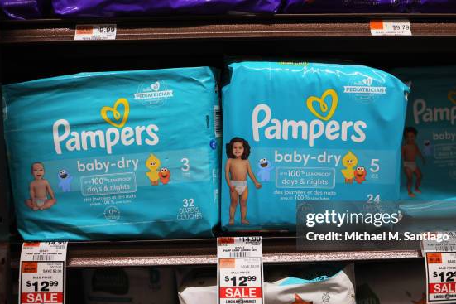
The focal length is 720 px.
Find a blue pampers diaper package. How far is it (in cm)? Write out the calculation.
Location: (114, 155)
Edges: (10, 160), (217, 150)
Size in the image = √((217 - 10)² + (160 - 150)²) = 207 px
Real size ≈ 30.4 cm
Depth = focal length × real size / size in the image = 720 × 30.4 / 207 = 105.7 cm
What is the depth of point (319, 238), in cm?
106.3
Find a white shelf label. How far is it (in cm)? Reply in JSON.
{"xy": [240, 272], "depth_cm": 104.5}
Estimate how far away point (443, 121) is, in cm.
115.8
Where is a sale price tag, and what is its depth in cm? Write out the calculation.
Location: (446, 267)
Edges: (445, 233), (447, 302)
Size in the image = √((447 - 445)² + (302 - 233)²) = 69 px
Real size ≈ 10.4 cm
Depth = focal length × real size / size in the image = 720 × 10.4 / 69 = 108.5 cm
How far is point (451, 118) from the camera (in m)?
1.157
